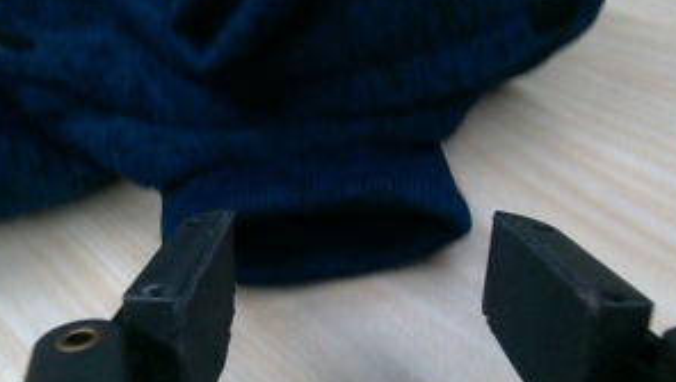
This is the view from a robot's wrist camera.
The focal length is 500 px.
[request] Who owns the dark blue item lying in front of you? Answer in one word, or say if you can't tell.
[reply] Unknown; the photo can't tell me
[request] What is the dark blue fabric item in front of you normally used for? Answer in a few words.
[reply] Being worn as clothing
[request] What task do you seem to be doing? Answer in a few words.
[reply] Handling a garment, perhaps grasping it
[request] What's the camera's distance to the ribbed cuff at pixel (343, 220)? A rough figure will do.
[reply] approximately 16 centimetres
